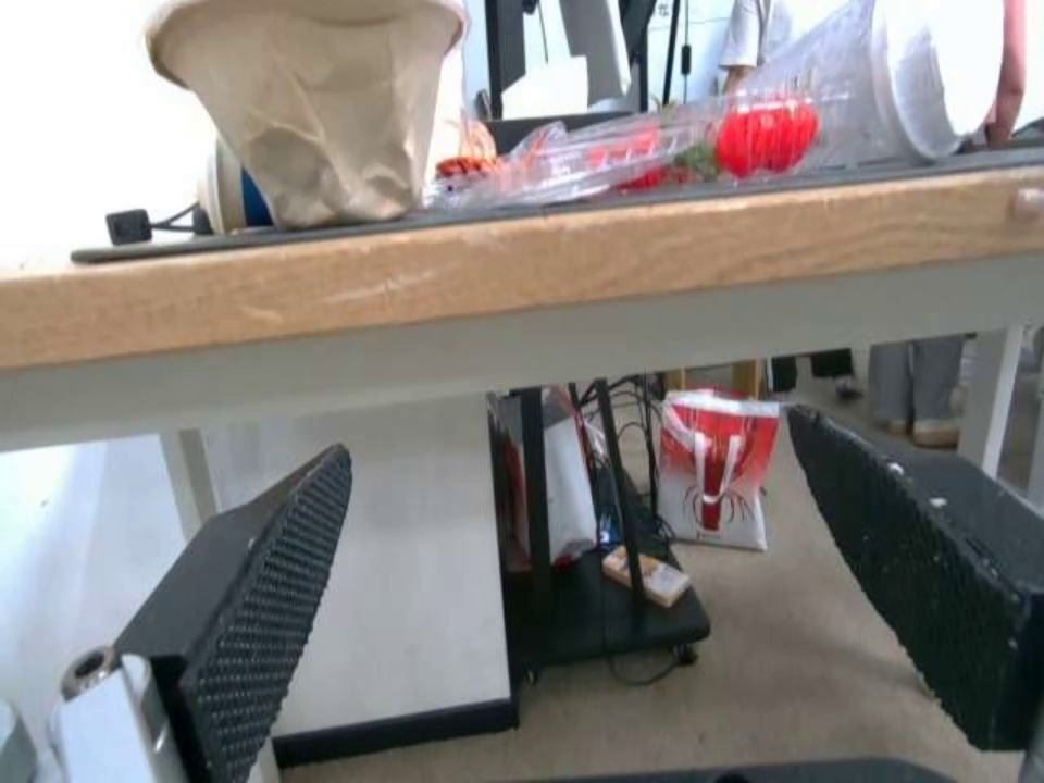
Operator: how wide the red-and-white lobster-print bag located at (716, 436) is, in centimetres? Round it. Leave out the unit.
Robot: 27
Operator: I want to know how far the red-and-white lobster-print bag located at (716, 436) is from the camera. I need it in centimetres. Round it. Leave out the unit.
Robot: 140
